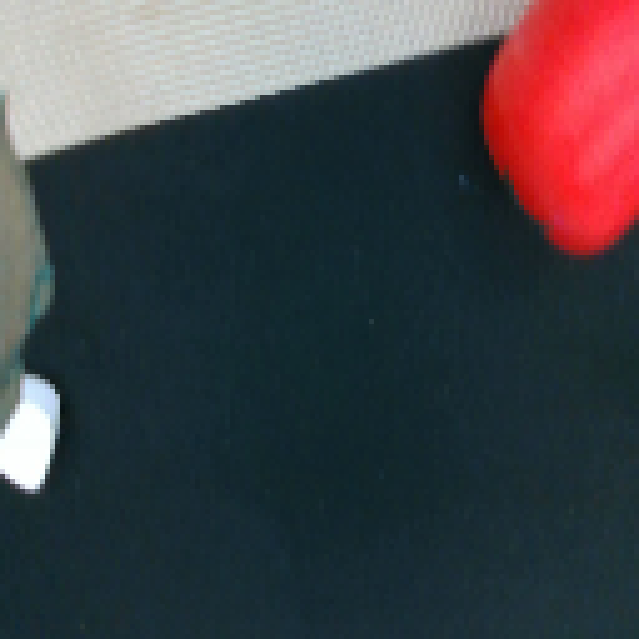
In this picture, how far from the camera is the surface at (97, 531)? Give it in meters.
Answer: Depth: 0.241 m.
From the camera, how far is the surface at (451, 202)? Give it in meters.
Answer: Looks like 0.196 m.
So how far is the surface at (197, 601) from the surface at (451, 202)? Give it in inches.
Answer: My estimate is 6.2 in.
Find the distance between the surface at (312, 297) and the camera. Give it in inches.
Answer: Around 8.2 in.
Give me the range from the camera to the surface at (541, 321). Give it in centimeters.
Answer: Depth: 20.9 cm.
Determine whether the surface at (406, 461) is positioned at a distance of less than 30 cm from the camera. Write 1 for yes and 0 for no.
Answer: 1
